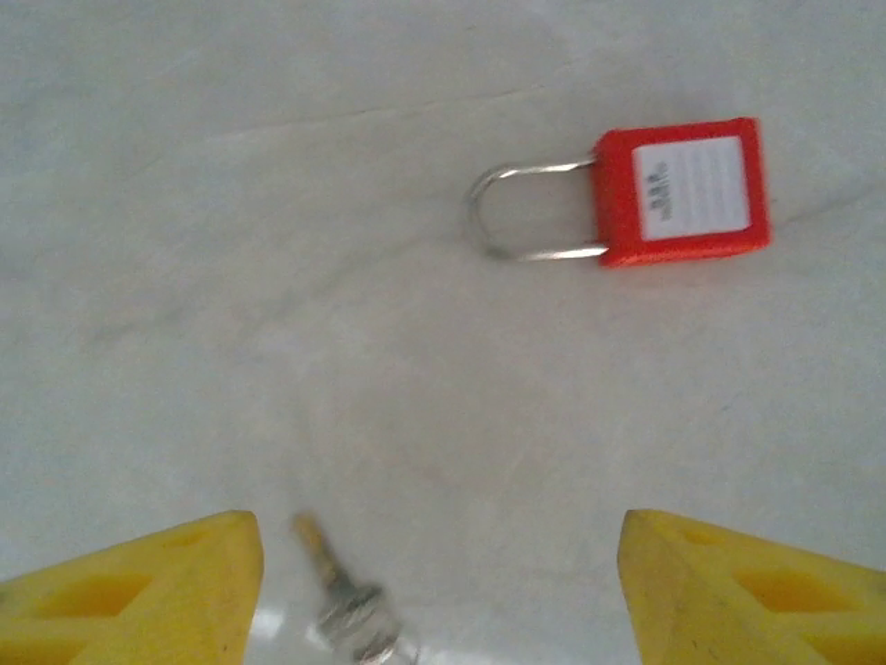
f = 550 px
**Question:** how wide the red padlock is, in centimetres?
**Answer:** 3.9 cm

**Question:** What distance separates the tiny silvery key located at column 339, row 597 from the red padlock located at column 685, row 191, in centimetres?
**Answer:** 16.5 cm

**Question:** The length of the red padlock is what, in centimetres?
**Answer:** 8.8 cm

